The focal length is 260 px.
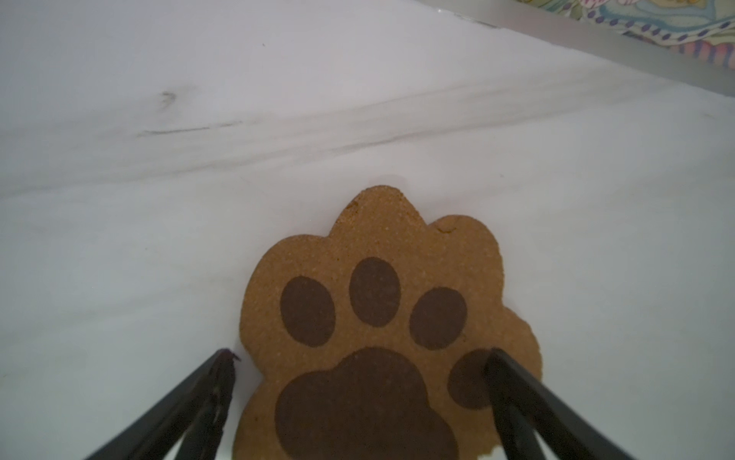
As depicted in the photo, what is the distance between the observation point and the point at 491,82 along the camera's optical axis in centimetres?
12.4

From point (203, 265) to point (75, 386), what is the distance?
0.190 ft

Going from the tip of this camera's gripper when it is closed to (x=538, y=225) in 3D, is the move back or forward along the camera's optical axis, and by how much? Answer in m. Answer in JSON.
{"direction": "forward", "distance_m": 0.021}

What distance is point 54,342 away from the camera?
0.313ft

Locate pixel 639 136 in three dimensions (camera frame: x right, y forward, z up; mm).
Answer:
(138, 125, 37)

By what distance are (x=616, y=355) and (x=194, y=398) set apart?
16.1 centimetres

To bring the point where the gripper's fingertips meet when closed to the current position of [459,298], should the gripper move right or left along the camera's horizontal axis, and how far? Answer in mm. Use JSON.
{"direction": "right", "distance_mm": 42}

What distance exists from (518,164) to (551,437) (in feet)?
0.32

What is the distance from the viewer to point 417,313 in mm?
102

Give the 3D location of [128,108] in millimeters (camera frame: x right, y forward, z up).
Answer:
(-98, 109, 44)

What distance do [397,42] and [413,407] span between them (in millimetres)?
148

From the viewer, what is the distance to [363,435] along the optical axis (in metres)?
0.09

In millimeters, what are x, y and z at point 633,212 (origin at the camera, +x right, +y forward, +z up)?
(128, 119, 2)

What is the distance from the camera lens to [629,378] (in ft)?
0.35

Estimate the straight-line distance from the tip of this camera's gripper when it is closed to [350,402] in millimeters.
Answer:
14

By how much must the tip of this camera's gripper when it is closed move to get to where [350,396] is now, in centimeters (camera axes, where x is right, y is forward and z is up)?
(-0.2, 0.2, -1.2)

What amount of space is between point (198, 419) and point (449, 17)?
18.5cm

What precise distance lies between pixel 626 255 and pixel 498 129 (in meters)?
0.08

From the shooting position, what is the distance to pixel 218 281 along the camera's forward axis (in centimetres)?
10.3

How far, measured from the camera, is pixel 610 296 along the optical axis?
0.11m

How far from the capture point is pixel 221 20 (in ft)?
0.39

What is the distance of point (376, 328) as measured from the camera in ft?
0.33
